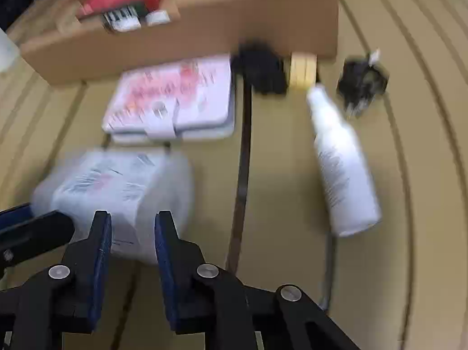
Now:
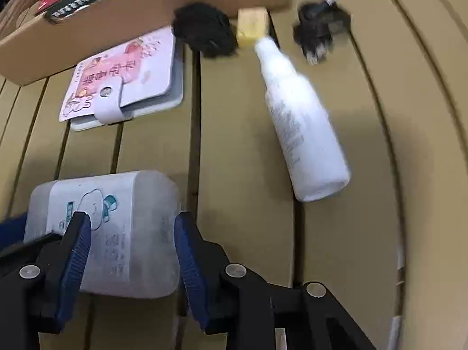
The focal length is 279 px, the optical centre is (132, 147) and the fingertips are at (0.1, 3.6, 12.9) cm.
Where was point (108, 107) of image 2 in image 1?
[161, 126]
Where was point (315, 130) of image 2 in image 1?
[356, 177]
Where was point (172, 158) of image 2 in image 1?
[220, 185]
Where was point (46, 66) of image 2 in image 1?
[86, 72]
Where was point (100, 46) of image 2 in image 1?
[148, 62]
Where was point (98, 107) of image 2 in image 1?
[150, 124]
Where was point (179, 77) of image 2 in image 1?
[232, 109]
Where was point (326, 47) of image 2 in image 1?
[365, 104]
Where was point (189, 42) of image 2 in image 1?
[246, 77]
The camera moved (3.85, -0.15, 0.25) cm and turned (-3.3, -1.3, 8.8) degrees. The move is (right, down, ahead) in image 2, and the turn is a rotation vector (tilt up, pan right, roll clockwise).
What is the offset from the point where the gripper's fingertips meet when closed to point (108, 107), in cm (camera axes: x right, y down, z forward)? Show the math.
Same point in image 1: (161, 126)
Lens distortion: small
With the camera's turn undone = (161, 126) rotated by (3.3, 1.3, -8.8) degrees = (163, 105)
Disparity in x = 163 − 108 = 55 px
Pixels from centre = 163 − 132 = 31 px
Depth = (focal length × move right − pixels from centre × move ahead) / disparity = (279 × 3.85 − 31 × 0.25) / 55 = (1074.15 − 7.75) / 55 = 1066.4 / 55 = 19.4 cm
Right of the camera = (x − centre x) × depth / focal length = (108 − 132) × 19.4 / 279 = -1.7 cm
Down from the camera = (y − centre y) × depth / focal length = (107 − 147) × 19.4 / 279 = -2.8 cm
From the fingertips = (right, down, depth) − fingertips = (-1.7, -2.8, 19.4) − (0.1, 3.6, 12.9) = (-1.8, -6.4, 6.5) cm
Would the fingertips close on that exact spot? no
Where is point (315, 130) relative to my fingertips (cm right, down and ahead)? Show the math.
Same point in image 1: (356, 177)
Lens distortion: too large to triangulate
Depth by eye ≈ 10.3 cm
Right of the camera ≈ 8.0 cm
Down from the camera ≈ -0.7 cm
From the fingertips = (right, down, depth) − fingertips = (8.0, -0.7, 10.3) − (0.1, 3.6, 12.9) = (7.9, -4.3, -2.6) cm
Would the fingertips close on that exact spot? no
